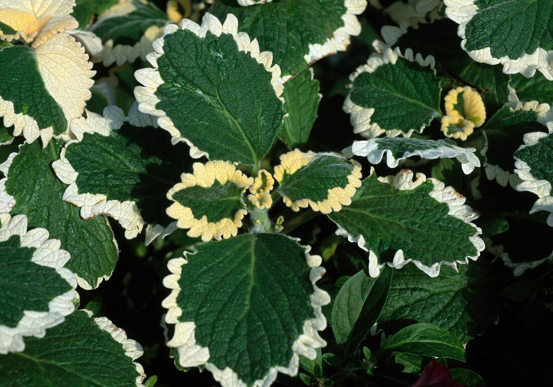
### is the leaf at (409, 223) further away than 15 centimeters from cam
yep

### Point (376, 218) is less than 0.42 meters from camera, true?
yep

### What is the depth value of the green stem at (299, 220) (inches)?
11.5 inches

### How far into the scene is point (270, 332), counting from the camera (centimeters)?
24.4 centimeters

